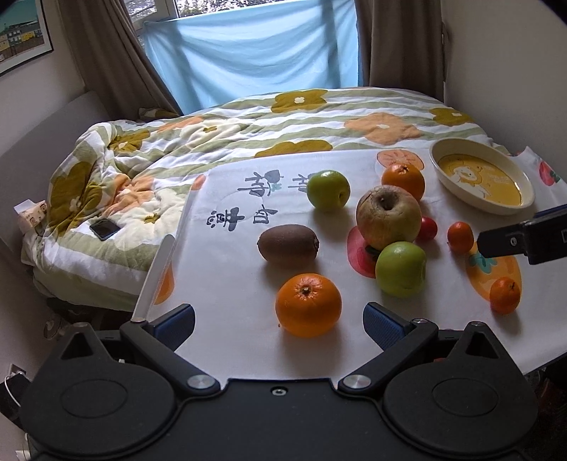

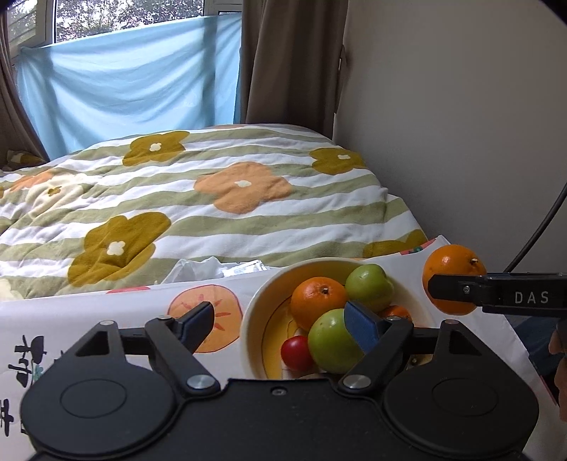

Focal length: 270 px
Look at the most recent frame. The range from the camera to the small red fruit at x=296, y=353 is 21.7 centimeters.
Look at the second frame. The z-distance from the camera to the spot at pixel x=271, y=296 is 26.3 centimeters.
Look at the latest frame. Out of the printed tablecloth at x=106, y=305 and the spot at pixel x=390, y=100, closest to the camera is the printed tablecloth at x=106, y=305.
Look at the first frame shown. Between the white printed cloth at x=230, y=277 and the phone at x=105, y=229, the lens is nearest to the white printed cloth.
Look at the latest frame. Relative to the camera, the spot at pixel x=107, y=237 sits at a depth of 58.6 centimeters.
